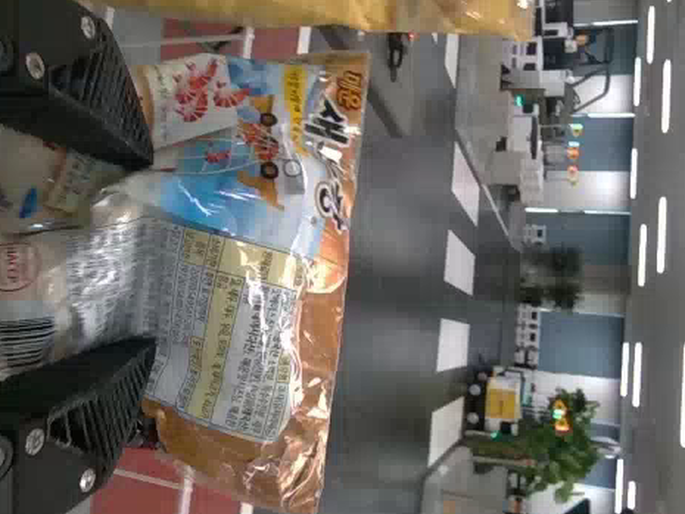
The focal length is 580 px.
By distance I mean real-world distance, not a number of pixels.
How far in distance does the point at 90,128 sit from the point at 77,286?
0.04 m

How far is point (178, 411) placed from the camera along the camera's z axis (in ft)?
0.54

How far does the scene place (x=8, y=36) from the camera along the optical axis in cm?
10.5

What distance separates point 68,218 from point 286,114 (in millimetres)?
68

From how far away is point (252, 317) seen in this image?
6.29 inches

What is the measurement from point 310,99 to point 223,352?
0.267 ft

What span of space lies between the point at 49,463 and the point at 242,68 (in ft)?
0.40

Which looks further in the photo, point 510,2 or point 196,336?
point 510,2

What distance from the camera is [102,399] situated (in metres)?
0.14

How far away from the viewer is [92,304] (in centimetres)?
15.0

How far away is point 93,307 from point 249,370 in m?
0.04

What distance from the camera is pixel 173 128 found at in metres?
0.17

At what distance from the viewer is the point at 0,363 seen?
145mm

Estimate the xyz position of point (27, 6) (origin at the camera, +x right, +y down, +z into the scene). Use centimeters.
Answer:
(-6.0, -4.8, 11.1)

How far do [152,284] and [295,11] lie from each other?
0.394 ft

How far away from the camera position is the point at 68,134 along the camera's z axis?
0.14 metres

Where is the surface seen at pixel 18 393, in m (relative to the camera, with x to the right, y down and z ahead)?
(-0.068, 0.029, 0.122)

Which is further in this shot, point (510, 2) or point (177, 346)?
point (510, 2)

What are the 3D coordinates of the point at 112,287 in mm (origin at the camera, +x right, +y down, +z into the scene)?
(-60, 8, 154)

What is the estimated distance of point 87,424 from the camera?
13.2cm
